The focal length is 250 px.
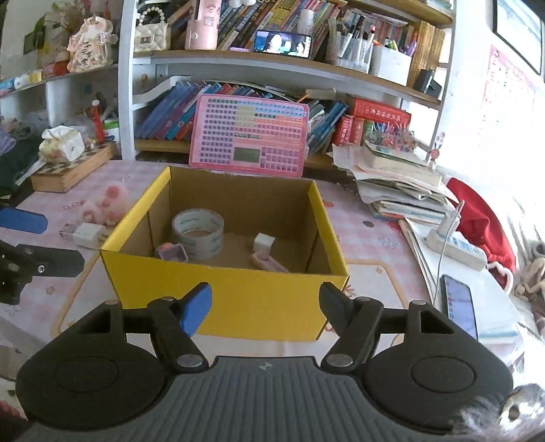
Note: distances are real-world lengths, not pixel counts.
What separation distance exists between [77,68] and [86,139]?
239mm

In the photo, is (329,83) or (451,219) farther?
(329,83)

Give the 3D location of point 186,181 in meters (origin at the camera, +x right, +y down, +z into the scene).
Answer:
(-0.125, -0.073, 0.394)

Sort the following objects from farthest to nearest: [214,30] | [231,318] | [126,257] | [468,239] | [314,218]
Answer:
[468,239] → [214,30] → [314,218] → [231,318] → [126,257]

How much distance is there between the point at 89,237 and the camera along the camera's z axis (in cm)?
35.1

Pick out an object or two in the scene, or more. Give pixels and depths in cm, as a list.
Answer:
- open box (238, 299): 23.7 cm
- small white cube plug (264, 241): 39.7 cm

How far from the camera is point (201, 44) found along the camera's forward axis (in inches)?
20.41

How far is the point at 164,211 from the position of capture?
0.386m

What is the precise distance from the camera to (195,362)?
53 mm

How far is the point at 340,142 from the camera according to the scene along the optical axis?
0.734 metres

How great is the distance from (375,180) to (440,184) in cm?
21.5

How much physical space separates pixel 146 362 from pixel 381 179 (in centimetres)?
58.6

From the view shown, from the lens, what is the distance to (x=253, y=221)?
1.428 feet

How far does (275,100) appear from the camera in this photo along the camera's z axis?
0.649 meters

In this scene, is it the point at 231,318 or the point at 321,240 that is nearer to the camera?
the point at 231,318

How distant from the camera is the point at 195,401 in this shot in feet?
0.131

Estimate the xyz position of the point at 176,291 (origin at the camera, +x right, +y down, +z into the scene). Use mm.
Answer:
(-85, 64, 232)

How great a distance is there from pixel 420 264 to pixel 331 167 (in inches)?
15.67
